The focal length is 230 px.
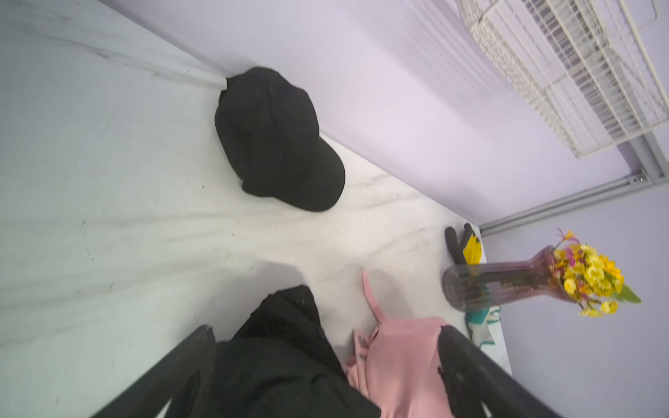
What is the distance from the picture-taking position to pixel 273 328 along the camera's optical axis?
265 millimetres

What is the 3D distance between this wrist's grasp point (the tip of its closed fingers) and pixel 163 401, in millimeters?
55

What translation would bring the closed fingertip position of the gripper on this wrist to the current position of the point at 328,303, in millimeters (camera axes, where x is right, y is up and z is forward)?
(-2, -100, 293)

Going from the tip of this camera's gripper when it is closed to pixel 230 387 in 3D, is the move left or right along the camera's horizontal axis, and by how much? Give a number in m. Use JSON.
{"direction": "left", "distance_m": 0.091}

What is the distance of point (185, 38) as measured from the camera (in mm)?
416

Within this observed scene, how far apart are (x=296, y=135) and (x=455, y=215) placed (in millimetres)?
598

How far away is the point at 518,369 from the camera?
63.1 centimetres

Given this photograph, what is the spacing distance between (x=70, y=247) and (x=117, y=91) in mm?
209

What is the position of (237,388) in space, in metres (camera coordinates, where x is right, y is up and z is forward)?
(-0.085, -0.157, 0.216)

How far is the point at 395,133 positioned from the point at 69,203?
54.8 centimetres

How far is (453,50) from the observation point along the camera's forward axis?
39.4 centimetres

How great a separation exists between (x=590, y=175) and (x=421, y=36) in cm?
57.9

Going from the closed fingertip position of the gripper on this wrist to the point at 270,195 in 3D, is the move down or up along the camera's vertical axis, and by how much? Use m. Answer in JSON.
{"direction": "up", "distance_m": 0.067}

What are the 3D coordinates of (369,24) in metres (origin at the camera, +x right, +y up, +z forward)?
(0.064, 0.272, 0.375)

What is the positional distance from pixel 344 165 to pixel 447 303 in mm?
394

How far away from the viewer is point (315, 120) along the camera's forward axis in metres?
0.387

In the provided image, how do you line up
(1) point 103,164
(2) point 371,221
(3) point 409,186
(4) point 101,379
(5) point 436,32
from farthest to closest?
(3) point 409,186 > (2) point 371,221 > (5) point 436,32 > (1) point 103,164 > (4) point 101,379

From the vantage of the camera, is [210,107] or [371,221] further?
[371,221]

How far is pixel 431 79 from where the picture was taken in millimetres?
436

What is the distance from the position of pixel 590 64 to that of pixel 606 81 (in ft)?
0.138

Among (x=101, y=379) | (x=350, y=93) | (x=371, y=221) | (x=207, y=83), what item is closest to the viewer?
(x=101, y=379)

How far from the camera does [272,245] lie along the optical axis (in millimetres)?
371

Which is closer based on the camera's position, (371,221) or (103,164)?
(103,164)

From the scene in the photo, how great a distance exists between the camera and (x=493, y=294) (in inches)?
19.61

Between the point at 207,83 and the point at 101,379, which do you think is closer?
the point at 101,379

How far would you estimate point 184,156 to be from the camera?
345mm

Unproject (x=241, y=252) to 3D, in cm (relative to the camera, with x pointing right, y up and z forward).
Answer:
(-12.8, -6.2, 34.2)
